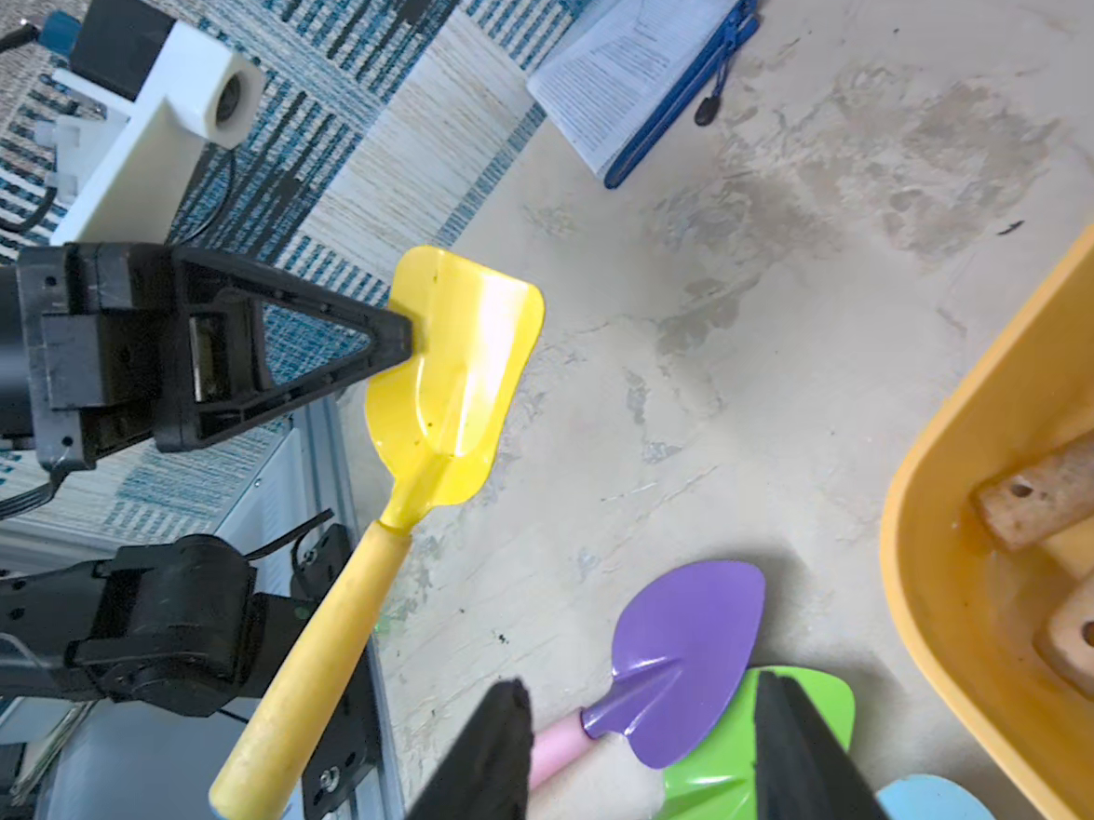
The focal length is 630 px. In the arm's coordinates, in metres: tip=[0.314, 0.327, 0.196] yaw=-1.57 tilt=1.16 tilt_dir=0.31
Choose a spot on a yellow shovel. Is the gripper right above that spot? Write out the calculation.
Yellow shovel: pixel (439, 402)
Spot straight below the gripper: (937, 776)
Error right in the picture ≈ -0.122 m
Error up in the picture ≈ 0.111 m
Picture right, in the arm's axes = (cos(yaw), sin(yaw)) = (cos(-1.57), sin(-1.57)) = (0.001, -1.000)
Picture up, in the arm's axes = (-sin(yaw), cos(yaw)) = (1.000, 0.001)
Move = error right × picture right + error up × picture up = -0.122 × (0.001, -1.000) + 0.111 × (1.000, 0.001) = (0.111, 0.122) m
Target = tip + move = (0.314, 0.327) + (0.111, 0.122) = (0.425, 0.449) m
Distance to move = √(0.111² + 0.122²) = 0.165 m
Lined up (within 0.02 m)? 0.165 ≥ 0.02, so no
